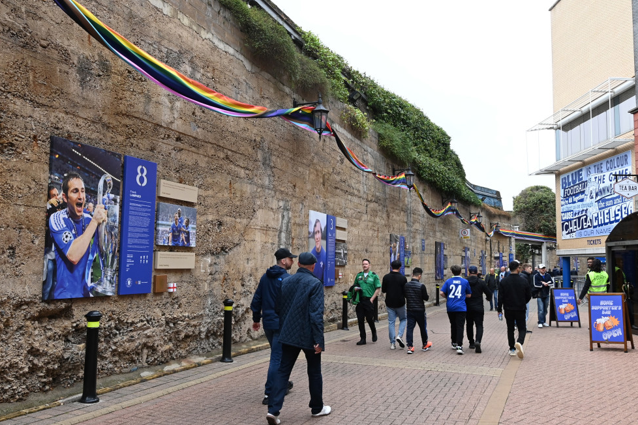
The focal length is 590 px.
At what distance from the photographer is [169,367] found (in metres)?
8.03

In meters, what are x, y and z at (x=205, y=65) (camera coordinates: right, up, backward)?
(-1.81, 2.35, -9.32)

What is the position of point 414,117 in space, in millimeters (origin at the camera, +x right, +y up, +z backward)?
(3697, 3710, -22903)

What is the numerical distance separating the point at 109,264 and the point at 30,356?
1.46 m

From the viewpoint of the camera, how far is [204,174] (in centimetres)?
910

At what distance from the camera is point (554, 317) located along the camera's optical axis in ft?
50.6

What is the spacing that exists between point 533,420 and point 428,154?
1896 centimetres

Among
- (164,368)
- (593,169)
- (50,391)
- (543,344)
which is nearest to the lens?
(50,391)

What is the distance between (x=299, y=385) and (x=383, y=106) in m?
14.0

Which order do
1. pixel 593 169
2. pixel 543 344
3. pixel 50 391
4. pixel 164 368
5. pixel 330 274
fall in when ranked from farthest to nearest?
1. pixel 593 169
2. pixel 330 274
3. pixel 543 344
4. pixel 164 368
5. pixel 50 391

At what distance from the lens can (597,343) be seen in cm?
1121

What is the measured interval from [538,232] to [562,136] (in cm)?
1952

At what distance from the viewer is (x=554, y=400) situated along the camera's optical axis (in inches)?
260

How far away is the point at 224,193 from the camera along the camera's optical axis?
31.6 feet

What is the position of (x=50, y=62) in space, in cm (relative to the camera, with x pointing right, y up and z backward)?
(-292, 163, -632)

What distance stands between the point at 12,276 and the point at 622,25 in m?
28.5

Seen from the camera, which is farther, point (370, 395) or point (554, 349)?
point (554, 349)

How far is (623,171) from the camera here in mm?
25756

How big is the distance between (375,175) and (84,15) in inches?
446

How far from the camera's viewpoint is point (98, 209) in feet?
22.8

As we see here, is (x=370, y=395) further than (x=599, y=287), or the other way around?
(x=599, y=287)

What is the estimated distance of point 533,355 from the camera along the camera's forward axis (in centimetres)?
1012
